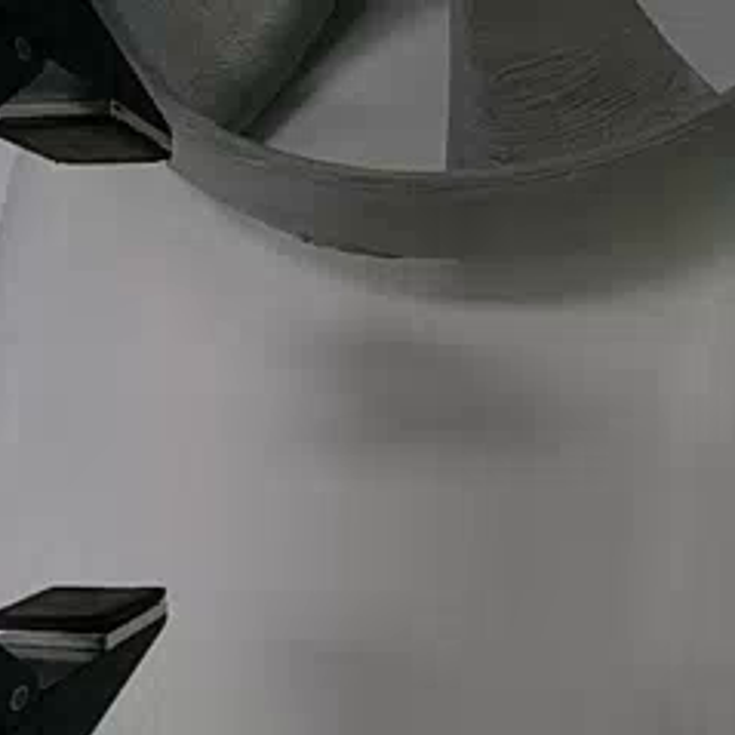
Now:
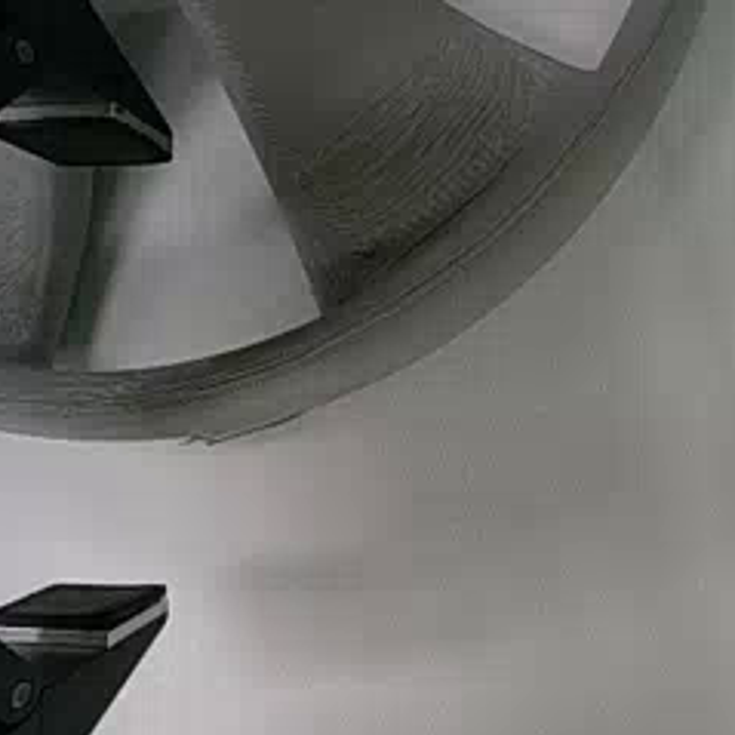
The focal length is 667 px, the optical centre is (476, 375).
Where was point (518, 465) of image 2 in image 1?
[556, 370]
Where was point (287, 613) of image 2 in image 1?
[319, 410]
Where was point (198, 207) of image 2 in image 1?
[394, 77]
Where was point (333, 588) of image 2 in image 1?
[364, 406]
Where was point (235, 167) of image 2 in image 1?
[435, 59]
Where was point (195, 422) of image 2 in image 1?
[334, 204]
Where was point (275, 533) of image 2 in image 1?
[338, 344]
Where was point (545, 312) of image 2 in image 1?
[629, 261]
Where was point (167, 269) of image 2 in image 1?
[349, 112]
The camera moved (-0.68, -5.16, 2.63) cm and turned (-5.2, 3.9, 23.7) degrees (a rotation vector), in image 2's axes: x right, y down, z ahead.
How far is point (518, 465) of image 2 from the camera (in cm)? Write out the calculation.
In image 1: (556, 370)
Lens distortion: small
Corrected for the turn = (556, 370) rotated by (5.2, -3.9, -23.7) degrees = (491, 289)
Parallax in y = 289 - 465 = -176 px
Pixels from centre = 289 - 375 = -86 px
Depth = (focal length * move down - pixels from centre * move ahead) / parallax = (667 * (-5.16) - (-86) * 2.63) / (-176) = (-3441.72 - (-226.18)) / (-176) = -3215.54 / (-176) = 18.3 cm
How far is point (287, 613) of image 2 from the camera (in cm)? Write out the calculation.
In image 1: (319, 410)
Lens distortion: small
Corrected for the turn = (319, 410) rotated by (5.2, -3.9, -23.7) degrees = (288, 421)
Parallax in y = 421 - 613 = -192 px
Pixels from centre = 421 - 375 = 46 px
Depth = (focal length * move down - pixels from centre * move ahead) / parallax = (667 * (-5.16) - 46 * 2.63) / (-192) = (-3441.72 - 120.98) / (-192) = -3562.7 / (-192) = 18.6 cm
